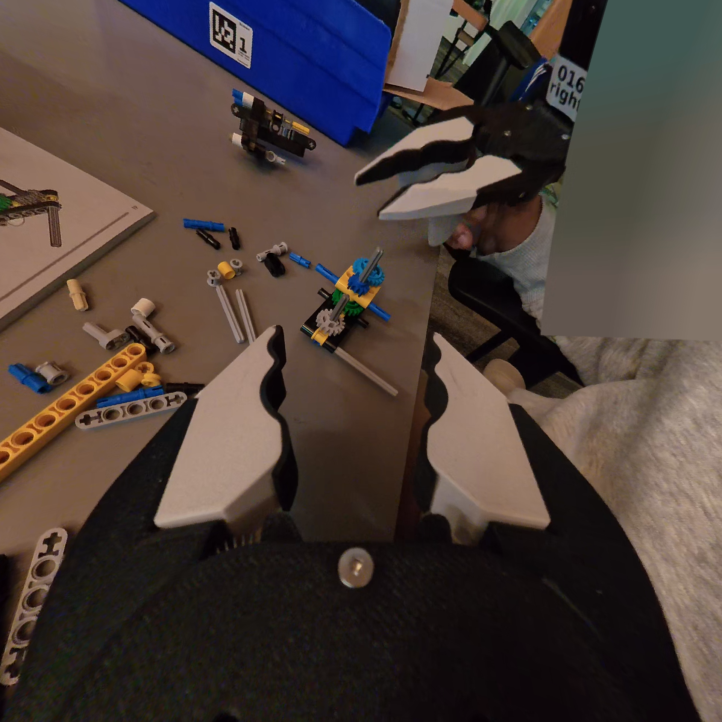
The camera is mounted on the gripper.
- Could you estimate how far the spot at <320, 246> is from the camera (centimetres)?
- 24.4 cm
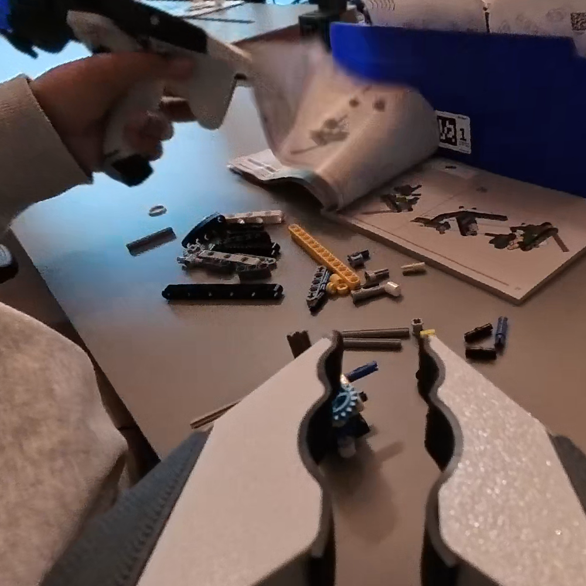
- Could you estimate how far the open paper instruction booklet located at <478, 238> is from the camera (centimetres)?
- 32.2 cm
